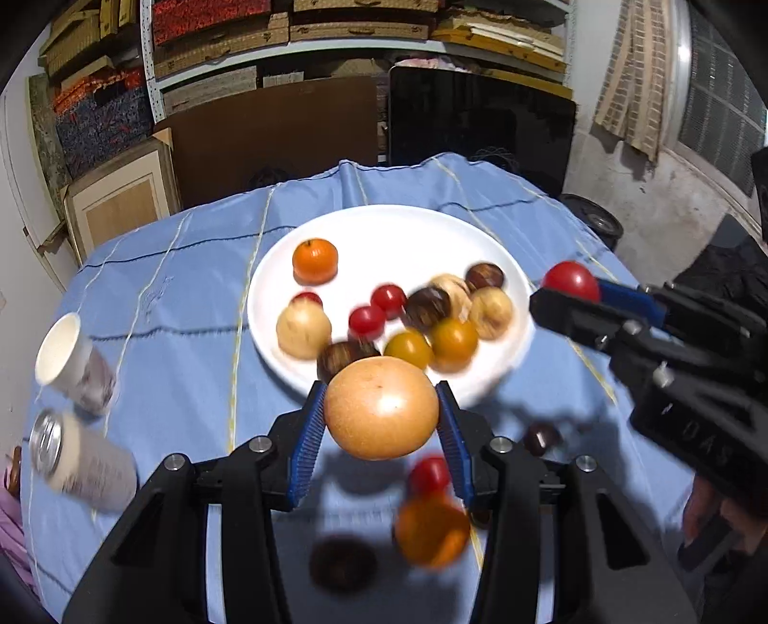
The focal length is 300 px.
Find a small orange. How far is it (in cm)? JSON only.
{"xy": [315, 259], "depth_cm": 26.8}
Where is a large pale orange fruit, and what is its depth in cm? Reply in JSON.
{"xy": [382, 408], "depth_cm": 9.5}
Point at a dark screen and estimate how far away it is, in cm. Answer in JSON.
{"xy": [480, 125], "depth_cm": 99.2}
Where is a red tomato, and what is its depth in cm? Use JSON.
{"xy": [430, 474], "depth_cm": 15.7}
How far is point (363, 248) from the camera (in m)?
0.323
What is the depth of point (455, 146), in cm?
104.7
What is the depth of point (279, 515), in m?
0.156
